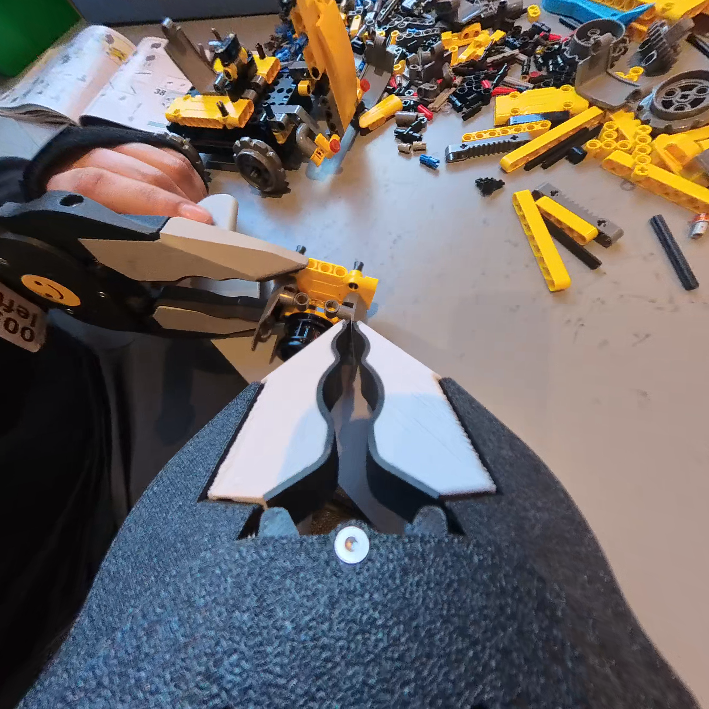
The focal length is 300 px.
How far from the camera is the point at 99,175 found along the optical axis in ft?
0.49

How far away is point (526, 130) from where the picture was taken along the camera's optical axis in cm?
19.9

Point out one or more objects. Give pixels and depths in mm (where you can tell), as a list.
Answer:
- grey table (499, 403): 154 mm
- open booklet (76, 84): 333 mm
- half-built yellow vehicle (264, 111)

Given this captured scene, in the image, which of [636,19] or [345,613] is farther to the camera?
[636,19]

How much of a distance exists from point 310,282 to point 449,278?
0.09 metres

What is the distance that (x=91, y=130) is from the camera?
0.17 meters

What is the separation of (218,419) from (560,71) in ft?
1.03

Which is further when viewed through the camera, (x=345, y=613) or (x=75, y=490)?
(x=75, y=490)

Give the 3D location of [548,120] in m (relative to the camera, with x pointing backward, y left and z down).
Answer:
(-0.198, -0.129, -0.155)

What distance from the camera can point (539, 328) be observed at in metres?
0.16

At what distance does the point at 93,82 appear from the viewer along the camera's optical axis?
1.111 feet

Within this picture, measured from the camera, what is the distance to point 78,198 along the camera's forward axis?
0.13m

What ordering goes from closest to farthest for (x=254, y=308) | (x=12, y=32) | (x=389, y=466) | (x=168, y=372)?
(x=389, y=466)
(x=254, y=308)
(x=168, y=372)
(x=12, y=32)

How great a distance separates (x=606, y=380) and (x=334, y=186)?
8.47 inches

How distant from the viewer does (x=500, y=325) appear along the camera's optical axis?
167 mm

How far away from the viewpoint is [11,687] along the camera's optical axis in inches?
7.80

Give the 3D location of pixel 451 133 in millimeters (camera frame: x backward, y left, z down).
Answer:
(-222, -72, -165)

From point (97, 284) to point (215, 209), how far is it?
0.07 m
